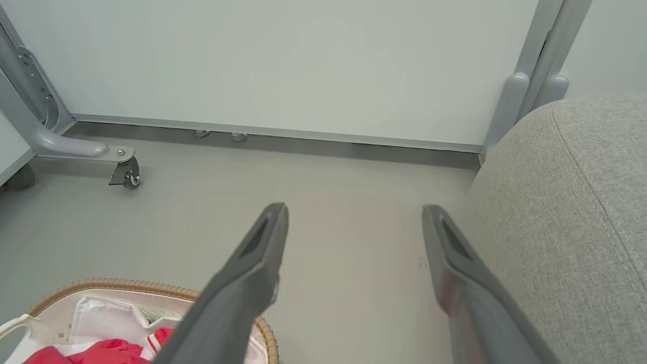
Prompt: Distance from camera to the spot at pixel <430, 314>: does it exceed 30 cm? (yes/no)
Response: Yes.

Prompt: Check whether the distance from the camera to the spot at pixel <381, 8> exceeds 40 cm. (yes/no)
Response: Yes.

Prompt: What is the distance between the camera and the spot at pixel <511, 240> in centimeters?
Response: It's roughly 28.9 cm from the lens.

Prompt: How far does the spot at pixel <31, 218> lie from the point of view of this shot in centimeters?
Response: The spot at pixel <31, 218> sits about 68.5 cm away.

Prompt: Checking: how far is the spot at pixel <247, 304> from my camera right now in centimeters?
Response: It's roughly 7.8 cm from the lens.

